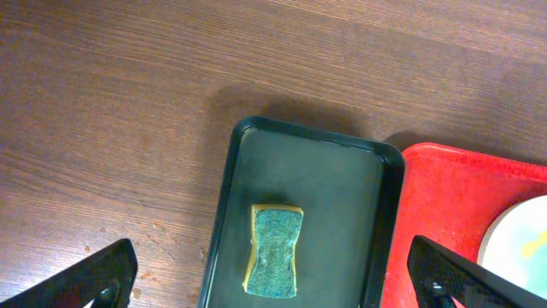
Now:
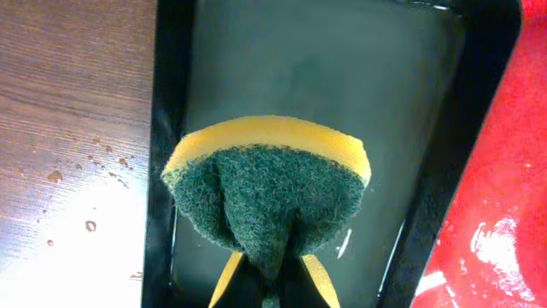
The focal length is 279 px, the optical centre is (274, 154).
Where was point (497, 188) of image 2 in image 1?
hidden
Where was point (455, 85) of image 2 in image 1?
[382, 190]
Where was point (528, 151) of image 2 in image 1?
[425, 226]
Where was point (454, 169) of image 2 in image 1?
[387, 237]
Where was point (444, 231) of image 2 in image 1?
[388, 280]
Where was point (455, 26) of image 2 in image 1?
[378, 160]
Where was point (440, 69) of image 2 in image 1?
[373, 181]
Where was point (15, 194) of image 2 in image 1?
hidden
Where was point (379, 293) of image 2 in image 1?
out of view
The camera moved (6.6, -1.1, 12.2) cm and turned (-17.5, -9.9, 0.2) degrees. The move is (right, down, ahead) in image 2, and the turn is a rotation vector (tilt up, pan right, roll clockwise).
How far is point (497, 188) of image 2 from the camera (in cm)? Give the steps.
Match in image 1: hidden, so can't triangulate
Depth by eye ≈ 19.8 cm
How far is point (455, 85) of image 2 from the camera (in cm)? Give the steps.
Match in image 1: (382, 190)
Lens distortion: small
With the camera's turn undone = (382, 190) rotated by (17.5, 9.9, -0.2) degrees = (443, 103)
Shift in y = 103 - 85 = 18 px
Pixels from centre = 103 - 154 = -51 px
Depth = (focal length * move down - pixels from centre * move ahead) / shift = (279 * (-1.1) - (-51) * 12.2) / 18 = (-306.9 - (-622.2)) / 18 = 315.3 / 18 = 17.5 cm
